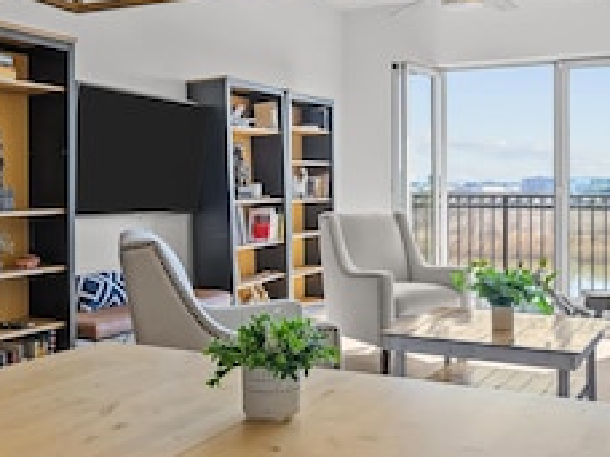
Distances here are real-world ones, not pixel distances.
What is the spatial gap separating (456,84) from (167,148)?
3.44m

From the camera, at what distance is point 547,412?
5.49ft

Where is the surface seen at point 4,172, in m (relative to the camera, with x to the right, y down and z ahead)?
(-1.51, -0.29, 4.05)

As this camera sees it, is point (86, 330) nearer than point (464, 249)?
Yes

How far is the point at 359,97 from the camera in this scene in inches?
304

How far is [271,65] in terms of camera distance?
21.7 ft

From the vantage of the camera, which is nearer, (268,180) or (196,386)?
(196,386)

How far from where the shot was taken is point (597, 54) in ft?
22.7

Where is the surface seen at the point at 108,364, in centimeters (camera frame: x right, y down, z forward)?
(-51, 35, 211)

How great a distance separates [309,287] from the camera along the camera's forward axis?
6.84 m

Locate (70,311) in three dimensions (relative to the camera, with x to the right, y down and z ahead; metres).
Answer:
(-1.17, 0.41, 4.06)

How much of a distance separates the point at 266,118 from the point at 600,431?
503 centimetres

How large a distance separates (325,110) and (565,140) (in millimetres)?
2096

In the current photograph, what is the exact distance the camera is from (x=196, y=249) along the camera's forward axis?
5574mm

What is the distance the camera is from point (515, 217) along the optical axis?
24.4 feet

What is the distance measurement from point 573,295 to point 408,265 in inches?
74.5

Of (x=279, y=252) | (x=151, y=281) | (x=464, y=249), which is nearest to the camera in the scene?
(x=151, y=281)

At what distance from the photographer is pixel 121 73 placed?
494 centimetres

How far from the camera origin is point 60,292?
4.09m

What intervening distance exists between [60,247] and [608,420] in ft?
10.1

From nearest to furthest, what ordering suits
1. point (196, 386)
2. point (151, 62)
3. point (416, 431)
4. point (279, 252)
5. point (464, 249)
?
point (416, 431), point (196, 386), point (151, 62), point (279, 252), point (464, 249)

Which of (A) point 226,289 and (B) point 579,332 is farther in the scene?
(A) point 226,289

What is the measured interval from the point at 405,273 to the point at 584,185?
207cm
